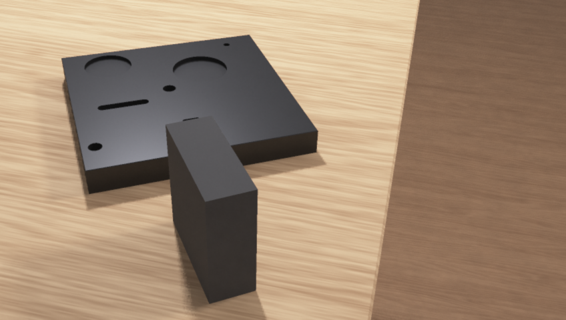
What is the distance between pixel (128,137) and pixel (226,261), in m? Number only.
0.168
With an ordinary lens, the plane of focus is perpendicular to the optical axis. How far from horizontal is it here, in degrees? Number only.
54
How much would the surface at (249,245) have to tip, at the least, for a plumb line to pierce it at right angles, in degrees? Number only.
90
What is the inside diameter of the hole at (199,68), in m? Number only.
0.049
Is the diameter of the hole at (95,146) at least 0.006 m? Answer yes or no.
Yes
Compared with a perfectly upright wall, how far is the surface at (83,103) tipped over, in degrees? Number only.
90
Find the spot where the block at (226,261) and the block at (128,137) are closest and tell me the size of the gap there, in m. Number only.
0.047
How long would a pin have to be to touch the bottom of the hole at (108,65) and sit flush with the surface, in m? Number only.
0.004
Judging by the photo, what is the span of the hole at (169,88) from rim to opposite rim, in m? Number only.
0.011
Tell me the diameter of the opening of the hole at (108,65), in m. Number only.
0.042
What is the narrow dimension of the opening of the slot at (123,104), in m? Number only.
0.008
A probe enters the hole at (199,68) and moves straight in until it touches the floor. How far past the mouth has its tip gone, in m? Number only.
0.004
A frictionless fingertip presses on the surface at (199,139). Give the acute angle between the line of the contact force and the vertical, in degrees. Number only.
0
